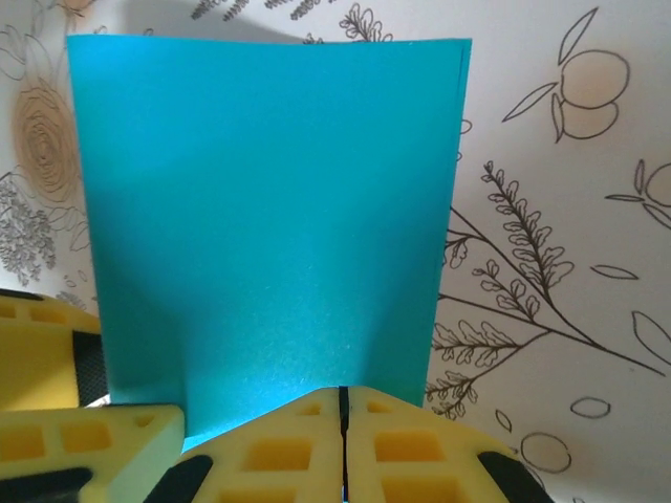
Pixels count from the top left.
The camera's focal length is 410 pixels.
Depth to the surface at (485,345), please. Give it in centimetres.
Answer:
8.2 cm
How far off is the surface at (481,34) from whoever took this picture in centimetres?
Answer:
7.0 cm
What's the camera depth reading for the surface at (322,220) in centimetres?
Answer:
8.7 cm
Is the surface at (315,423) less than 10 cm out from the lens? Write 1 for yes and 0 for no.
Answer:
1
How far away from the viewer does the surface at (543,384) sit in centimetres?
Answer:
7.8 cm
